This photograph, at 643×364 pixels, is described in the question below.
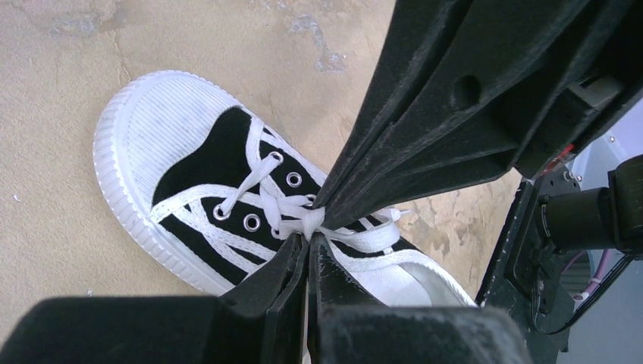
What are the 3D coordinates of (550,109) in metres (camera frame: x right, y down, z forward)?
(0.069, -0.023, 0.100)

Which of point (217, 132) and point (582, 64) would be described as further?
point (217, 132)

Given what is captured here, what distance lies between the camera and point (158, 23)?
0.695 ft

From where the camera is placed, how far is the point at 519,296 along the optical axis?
12.78 inches

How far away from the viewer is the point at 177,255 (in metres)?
0.159

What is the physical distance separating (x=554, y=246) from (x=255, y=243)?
1.135ft

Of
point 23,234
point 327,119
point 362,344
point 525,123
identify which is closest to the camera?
point 362,344

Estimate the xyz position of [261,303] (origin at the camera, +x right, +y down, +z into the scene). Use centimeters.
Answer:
(-1.4, 2.6, 7.1)

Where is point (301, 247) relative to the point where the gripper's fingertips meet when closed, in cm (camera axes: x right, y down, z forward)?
(-0.2, -0.2, -2.6)

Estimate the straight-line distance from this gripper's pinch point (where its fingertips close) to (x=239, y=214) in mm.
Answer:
40

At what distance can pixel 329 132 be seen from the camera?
0.855 ft

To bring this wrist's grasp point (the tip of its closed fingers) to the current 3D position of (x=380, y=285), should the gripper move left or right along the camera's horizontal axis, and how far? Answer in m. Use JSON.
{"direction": "right", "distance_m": 0.036}

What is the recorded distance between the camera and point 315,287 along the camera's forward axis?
0.273 ft

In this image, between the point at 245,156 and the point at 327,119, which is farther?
the point at 327,119

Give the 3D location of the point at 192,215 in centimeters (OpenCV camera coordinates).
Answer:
(-6.4, 1.5, 15.6)

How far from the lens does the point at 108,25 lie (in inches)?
7.73

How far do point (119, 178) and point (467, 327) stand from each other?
0.163 meters

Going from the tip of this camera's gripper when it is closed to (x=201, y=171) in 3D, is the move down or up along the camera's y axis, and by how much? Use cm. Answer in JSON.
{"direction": "up", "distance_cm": 3.2}

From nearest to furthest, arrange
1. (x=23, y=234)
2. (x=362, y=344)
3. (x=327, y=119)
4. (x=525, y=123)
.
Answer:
(x=362, y=344), (x=525, y=123), (x=23, y=234), (x=327, y=119)

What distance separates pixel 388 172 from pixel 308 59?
7.12 inches

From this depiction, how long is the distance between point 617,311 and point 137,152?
21.93 inches

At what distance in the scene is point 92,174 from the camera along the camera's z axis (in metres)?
0.175

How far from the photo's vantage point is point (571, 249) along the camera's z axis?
348mm

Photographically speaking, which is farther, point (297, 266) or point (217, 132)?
point (217, 132)

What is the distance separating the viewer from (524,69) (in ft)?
0.240

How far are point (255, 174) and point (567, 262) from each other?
384mm

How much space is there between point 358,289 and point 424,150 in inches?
2.37
